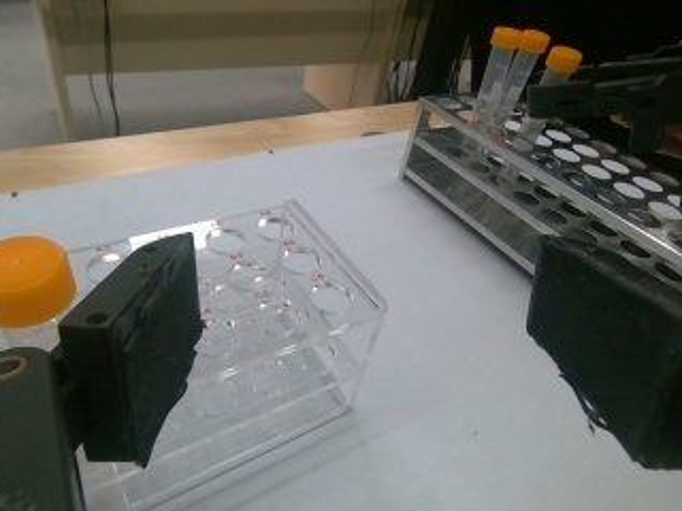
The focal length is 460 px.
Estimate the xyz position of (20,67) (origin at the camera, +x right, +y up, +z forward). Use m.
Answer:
(-1.530, 0.901, 2.113)

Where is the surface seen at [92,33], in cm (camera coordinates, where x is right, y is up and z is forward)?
(-68.7, 61.7, 123.7)

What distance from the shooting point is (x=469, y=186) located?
36.7cm

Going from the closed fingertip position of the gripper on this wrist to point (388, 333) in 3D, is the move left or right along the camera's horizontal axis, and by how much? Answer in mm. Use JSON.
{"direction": "right", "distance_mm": 23}

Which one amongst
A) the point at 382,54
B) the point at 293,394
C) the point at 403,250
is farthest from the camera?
the point at 382,54

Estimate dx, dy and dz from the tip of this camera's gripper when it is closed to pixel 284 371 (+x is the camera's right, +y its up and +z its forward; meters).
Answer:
(-0.028, -0.047, 0.081)

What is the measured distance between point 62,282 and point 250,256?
0.094m

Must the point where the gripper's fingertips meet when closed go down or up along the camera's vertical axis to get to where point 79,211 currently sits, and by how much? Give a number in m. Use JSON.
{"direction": "up", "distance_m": 0.031}

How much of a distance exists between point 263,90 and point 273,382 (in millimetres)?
2339

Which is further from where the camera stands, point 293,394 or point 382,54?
point 382,54

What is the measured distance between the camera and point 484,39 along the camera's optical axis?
142.3cm

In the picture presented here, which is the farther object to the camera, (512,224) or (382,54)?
(382,54)

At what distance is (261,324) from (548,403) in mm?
170

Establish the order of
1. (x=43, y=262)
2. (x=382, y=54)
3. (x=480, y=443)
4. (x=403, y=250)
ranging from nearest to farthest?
1. (x=43, y=262)
2. (x=480, y=443)
3. (x=403, y=250)
4. (x=382, y=54)

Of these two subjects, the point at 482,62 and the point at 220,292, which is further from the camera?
the point at 482,62

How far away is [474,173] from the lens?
13.55 inches

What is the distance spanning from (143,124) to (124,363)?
2.017 m

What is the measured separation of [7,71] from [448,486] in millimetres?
2619

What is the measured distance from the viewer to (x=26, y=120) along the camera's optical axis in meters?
1.733

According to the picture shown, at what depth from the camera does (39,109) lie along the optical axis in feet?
5.969

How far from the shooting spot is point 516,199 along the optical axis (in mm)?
323

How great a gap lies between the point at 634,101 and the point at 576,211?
2.88 inches

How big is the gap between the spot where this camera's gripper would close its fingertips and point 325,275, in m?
0.082

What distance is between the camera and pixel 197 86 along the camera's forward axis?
2.239 m

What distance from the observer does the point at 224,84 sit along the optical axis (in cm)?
231.3

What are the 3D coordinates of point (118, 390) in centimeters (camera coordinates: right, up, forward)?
(-3.1, -1.9, 6.4)

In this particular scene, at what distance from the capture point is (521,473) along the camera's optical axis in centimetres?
21.6
